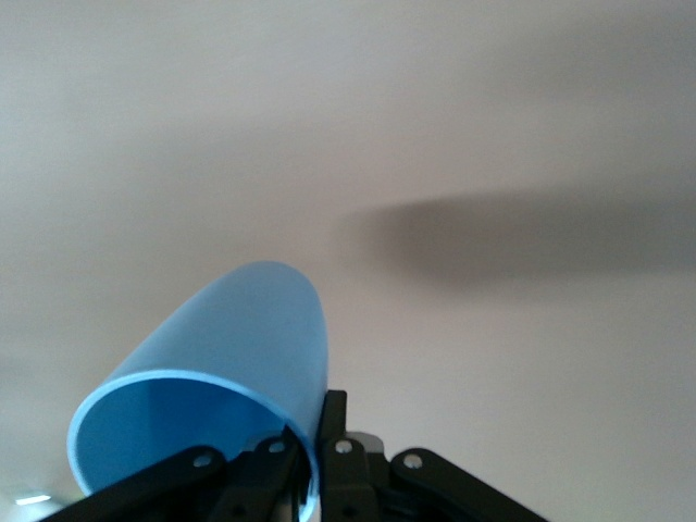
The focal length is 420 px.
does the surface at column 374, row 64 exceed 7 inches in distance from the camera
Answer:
Yes.
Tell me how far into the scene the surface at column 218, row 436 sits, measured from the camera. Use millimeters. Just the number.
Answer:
178
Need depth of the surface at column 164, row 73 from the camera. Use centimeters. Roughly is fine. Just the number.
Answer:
28
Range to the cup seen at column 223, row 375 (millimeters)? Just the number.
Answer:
112
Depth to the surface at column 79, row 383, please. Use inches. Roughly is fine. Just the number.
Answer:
21
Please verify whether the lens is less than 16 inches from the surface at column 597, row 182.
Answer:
Yes.
